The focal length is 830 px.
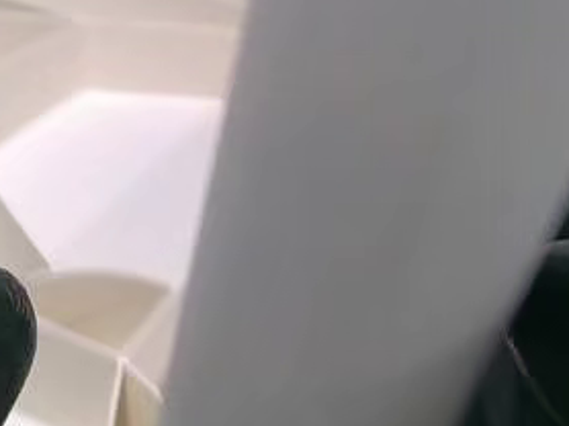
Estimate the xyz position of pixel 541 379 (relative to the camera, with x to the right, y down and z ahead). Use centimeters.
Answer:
(2.6, 1.7, 8.9)

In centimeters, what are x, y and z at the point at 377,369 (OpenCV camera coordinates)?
(0.8, 1.4, 7.9)

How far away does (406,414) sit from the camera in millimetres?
82

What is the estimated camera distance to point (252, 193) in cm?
7.4

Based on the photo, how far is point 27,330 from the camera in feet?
0.30

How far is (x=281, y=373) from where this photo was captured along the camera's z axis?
0.263 feet

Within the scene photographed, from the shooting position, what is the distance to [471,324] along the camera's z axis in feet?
0.26

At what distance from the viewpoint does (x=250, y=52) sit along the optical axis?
0.230 feet

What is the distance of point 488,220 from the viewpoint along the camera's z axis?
2.78 inches

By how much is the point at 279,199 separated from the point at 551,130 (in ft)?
0.07

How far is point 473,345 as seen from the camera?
0.264ft

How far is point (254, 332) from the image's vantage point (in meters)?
0.08

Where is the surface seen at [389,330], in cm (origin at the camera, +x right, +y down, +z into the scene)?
(0.9, 1.0, 7.6)

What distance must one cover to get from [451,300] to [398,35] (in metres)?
0.03

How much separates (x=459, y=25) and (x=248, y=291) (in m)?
0.03

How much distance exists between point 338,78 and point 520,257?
24 millimetres
